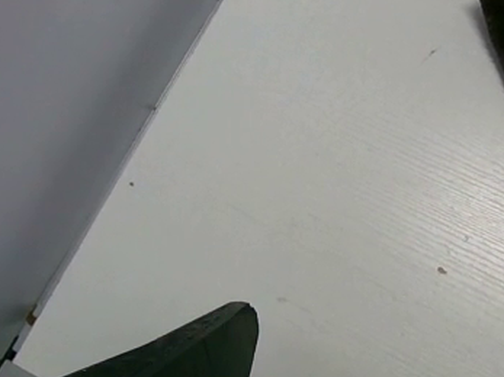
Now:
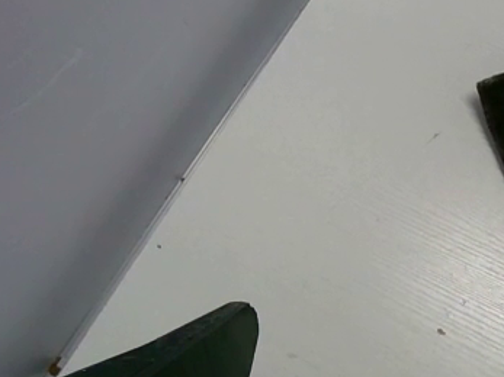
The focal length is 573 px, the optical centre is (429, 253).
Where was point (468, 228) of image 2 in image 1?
[470, 156]
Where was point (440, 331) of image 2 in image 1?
[441, 270]
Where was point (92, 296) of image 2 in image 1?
[64, 240]
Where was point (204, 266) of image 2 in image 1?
[182, 204]
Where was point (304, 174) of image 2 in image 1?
[287, 100]
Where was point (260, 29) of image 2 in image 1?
out of view
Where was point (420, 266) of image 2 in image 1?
[418, 199]
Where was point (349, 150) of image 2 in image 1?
[336, 70]
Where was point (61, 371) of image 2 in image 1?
[38, 320]
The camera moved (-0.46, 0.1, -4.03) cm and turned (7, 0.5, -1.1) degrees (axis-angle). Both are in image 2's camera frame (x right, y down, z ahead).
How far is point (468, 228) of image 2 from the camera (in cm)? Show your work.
In image 1: (470, 156)
Lens distortion: small
Corrected for the turn = (470, 156) rotated by (-7, -0.5, 1.1) degrees = (466, 228)
Parallax in x = 466 − 468 = -2 px, too small to triangulate
Estimated depth ≈ 48.0 cm
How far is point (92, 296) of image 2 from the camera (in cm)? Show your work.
In image 1: (64, 240)
Lens distortion: small
Corrected for the turn = (64, 240) rotated by (-7, -0.5, 1.1) degrees = (55, 303)
Parallax in x = 55 − 92 = -37 px
Pixels from centre = 55 − 429 = -374 px
Depth = (focal length × move right − pixels from centre × move ahead) / parallax = (573 × (-0.46) − (-374) × (-4.03)) / (-37) = (-263.58 − 1507.22) / (-37) = -1770.8 / (-37) = 47.9 cm
